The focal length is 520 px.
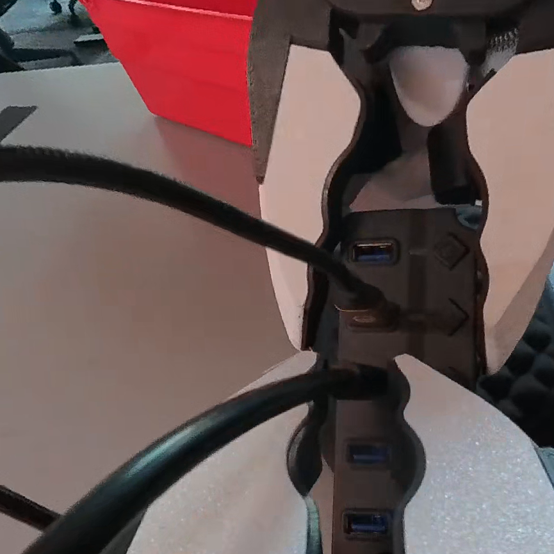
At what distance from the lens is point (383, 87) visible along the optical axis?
18.6 cm

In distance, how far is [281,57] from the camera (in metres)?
0.178

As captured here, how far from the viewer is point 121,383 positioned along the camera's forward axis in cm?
30.3

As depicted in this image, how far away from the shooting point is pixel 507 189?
5.96 inches

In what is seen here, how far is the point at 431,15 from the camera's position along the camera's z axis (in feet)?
0.517

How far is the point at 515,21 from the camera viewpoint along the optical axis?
0.513 feet

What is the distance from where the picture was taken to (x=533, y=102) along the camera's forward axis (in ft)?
0.491

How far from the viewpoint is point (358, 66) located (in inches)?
7.05
